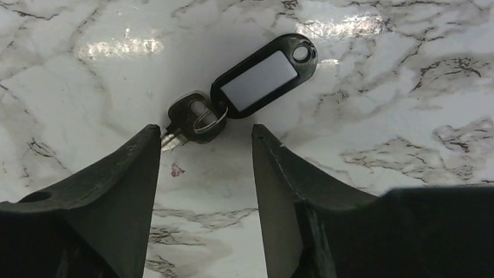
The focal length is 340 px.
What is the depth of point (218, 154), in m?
0.16
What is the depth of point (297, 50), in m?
0.14
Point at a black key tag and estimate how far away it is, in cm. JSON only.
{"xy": [284, 62], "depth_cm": 14.0}
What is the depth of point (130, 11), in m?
0.14
